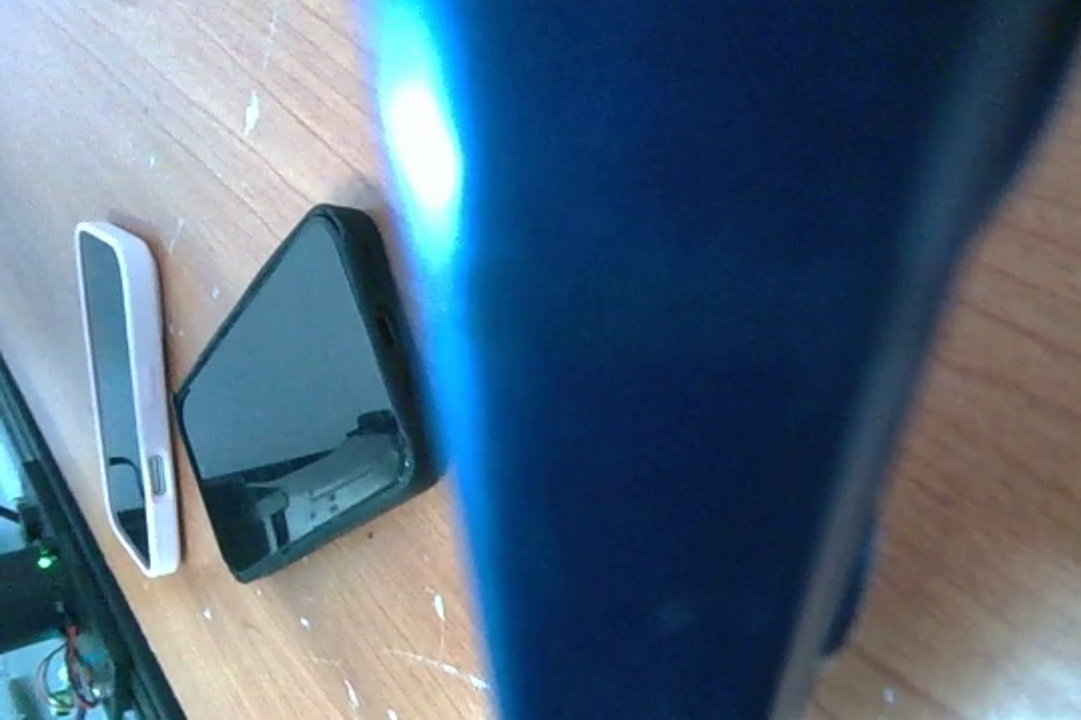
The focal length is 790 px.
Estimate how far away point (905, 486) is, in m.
0.11
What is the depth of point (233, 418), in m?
0.25
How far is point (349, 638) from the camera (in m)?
0.25
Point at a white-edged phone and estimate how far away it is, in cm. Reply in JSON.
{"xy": [117, 261], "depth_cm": 30.8}
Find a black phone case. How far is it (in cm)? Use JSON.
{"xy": [362, 249], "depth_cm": 18.7}
